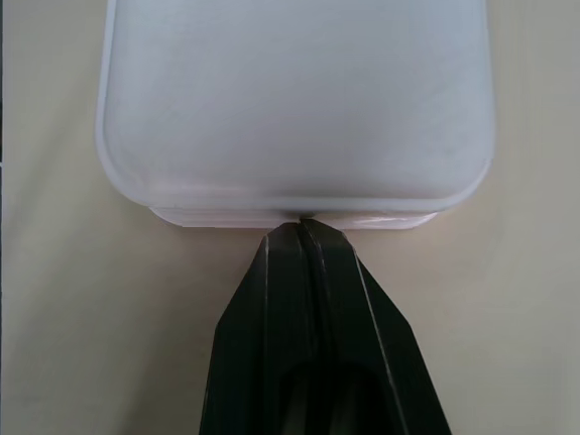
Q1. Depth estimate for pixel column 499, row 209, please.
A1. About 10.8 centimeters

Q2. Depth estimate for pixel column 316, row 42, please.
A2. About 8.9 centimeters

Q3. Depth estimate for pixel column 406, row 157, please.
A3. About 8.5 centimeters

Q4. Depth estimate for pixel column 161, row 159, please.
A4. About 8.7 centimeters

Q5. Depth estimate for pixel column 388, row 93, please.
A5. About 8.8 centimeters

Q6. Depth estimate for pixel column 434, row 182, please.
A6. About 8.5 centimeters

